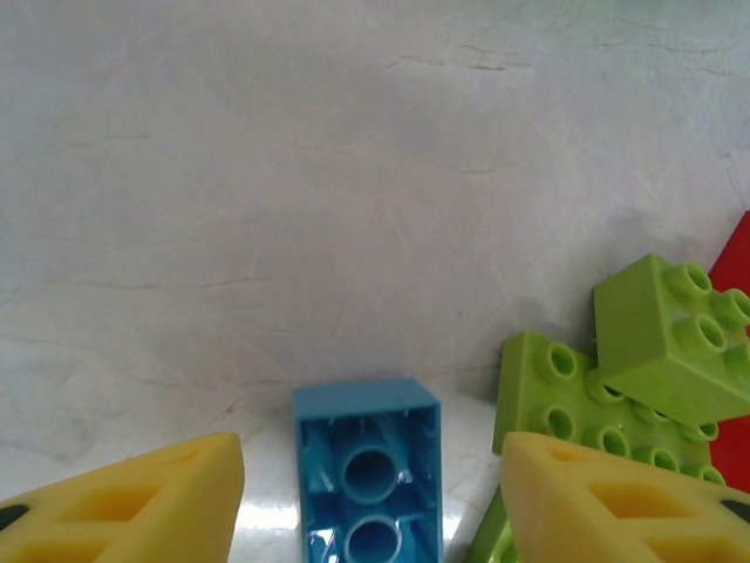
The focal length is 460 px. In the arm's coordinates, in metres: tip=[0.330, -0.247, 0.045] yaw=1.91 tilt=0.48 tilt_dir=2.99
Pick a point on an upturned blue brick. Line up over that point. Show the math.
Upturned blue brick: at (367, 422)
Spot straight below the gripper: (365, 446)
Offset right in the picture ≈ 0.000 m
Offset up in the picture ≈ 0.004 m
Picture right, in the arm's axes = (cos(yaw), sin(yaw)) = (cos(1.91), sin(1.91)) = (-0.333, 0.943)
Picture up, in the arm's axes = (-sin(yaw), cos(yaw)) = (-0.943, -0.333)
Move = offset right · picture right + offset up · picture up = 0.000 · (-0.333, 0.943) + 0.004 · (-0.943, -0.333) = (-0.004, -0.001) m
New position = tip + move = (0.330, -0.247) + (-0.004, -0.001) = (0.326, -0.248) m
Length of the move = √((-0.004)² + (-0.001)²) = 0.004 m
Lined up already (within 0.02 m)? 0.004 < 0.02, so yes
